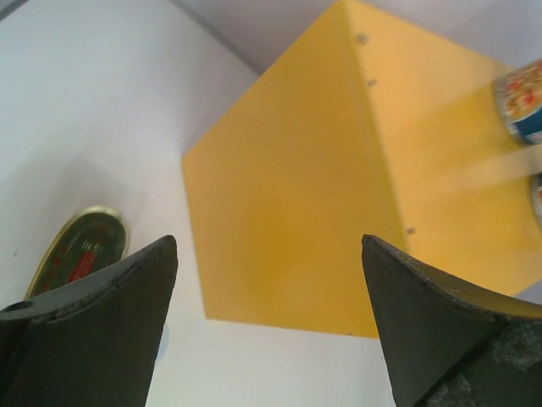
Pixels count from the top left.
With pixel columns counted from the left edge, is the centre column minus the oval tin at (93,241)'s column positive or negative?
positive
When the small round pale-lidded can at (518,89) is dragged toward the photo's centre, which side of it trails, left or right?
right
